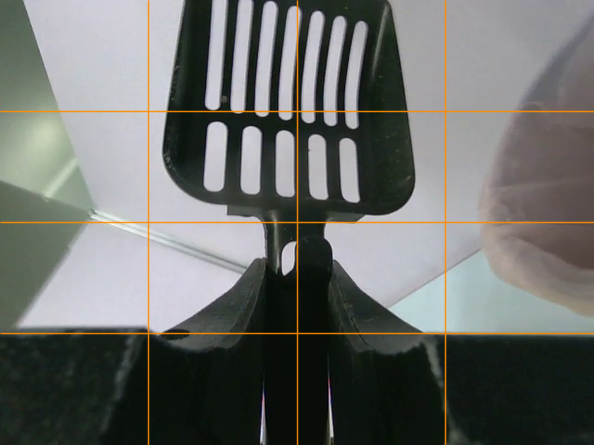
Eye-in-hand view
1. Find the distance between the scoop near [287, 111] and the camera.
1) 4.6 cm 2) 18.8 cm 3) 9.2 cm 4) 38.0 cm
2
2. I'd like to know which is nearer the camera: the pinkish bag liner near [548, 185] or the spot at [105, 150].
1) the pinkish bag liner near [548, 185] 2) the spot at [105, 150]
1
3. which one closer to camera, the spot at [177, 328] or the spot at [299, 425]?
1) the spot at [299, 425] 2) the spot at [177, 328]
2
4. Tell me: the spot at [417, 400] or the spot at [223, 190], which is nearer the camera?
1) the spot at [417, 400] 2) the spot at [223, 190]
1
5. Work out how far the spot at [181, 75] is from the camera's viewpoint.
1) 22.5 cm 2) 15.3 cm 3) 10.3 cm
2
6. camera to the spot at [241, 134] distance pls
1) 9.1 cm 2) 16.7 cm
2
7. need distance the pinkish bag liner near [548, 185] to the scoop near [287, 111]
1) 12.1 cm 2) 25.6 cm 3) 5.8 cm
2
